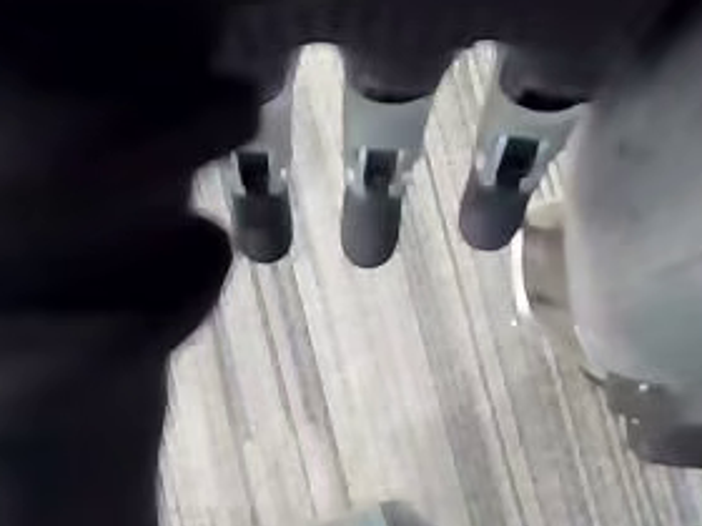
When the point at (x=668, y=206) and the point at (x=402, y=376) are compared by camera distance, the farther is the point at (x=402, y=376).
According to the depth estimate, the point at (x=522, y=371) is 20.6 in from the camera.
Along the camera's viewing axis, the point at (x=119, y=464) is 2.4 in out.
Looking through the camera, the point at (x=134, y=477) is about 2.5 in away.
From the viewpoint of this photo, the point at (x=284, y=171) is 6.1 in away.
